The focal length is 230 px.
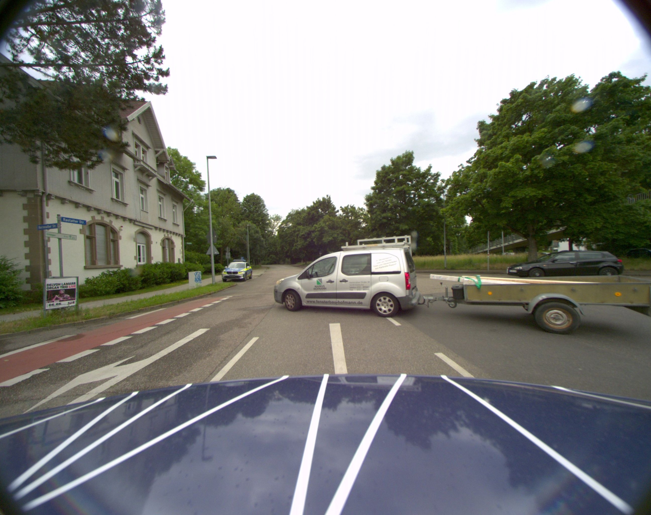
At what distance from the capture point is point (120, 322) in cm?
710

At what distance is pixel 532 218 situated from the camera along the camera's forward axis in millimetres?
15841

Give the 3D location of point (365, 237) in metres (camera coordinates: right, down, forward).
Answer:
(5.58, -3.22, 33.20)

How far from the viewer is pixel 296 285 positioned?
6.55m

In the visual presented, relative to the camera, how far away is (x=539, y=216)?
15.9 m

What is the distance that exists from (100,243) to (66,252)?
8.78 ft

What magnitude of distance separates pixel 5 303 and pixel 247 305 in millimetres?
8378

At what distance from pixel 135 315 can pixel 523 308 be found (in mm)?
10840

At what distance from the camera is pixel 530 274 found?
459 inches

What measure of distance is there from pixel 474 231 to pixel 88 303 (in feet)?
91.5

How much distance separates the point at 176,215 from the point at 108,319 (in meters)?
20.2

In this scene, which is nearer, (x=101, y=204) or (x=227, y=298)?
(x=227, y=298)

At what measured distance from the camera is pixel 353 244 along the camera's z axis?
1403 inches

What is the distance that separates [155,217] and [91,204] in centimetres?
722

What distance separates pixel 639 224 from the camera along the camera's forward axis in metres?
14.3

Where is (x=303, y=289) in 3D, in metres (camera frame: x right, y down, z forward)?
(-0.66, 0.82, 6.45)

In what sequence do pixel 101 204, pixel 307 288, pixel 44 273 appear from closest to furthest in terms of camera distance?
pixel 307 288 < pixel 44 273 < pixel 101 204

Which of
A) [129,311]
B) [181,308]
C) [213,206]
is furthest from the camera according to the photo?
[213,206]

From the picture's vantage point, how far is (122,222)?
15.2 m

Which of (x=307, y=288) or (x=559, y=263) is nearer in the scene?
(x=307, y=288)

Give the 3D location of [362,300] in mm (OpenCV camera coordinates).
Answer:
(865, 992, 5625)

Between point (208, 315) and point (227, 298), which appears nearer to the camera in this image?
point (208, 315)

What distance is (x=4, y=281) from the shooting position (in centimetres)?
790
